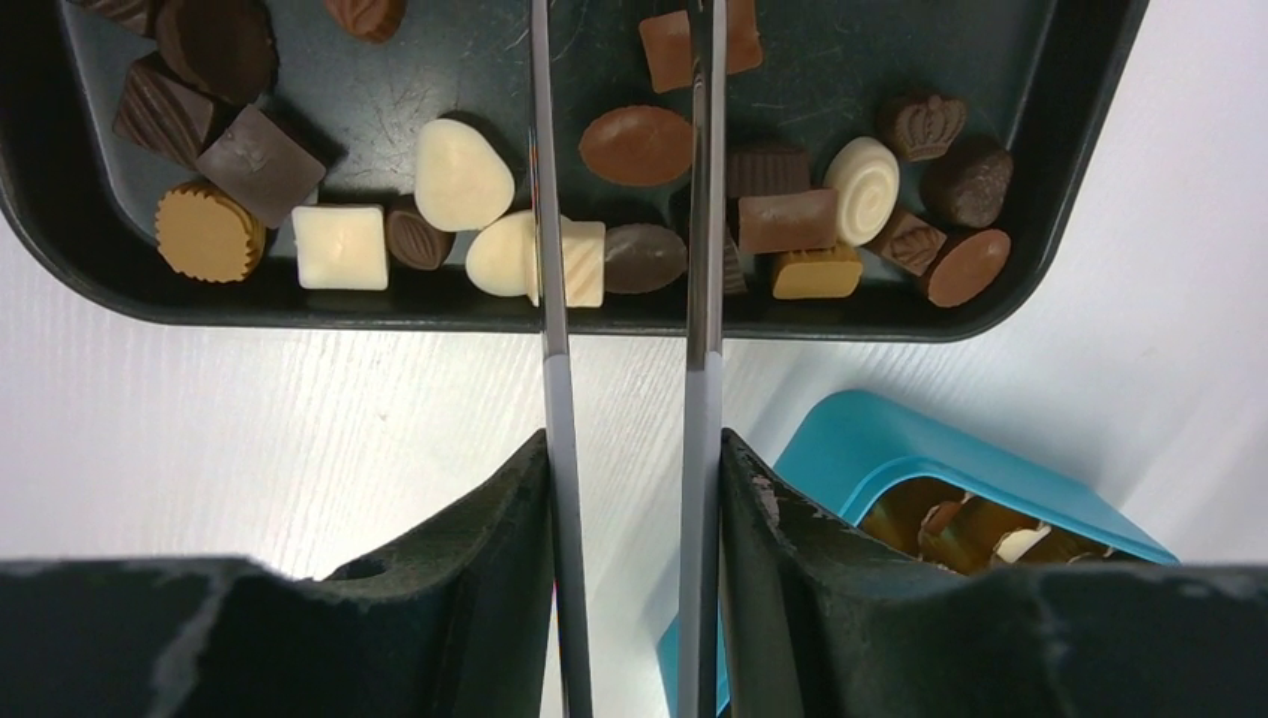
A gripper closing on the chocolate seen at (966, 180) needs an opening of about 2.8cm.
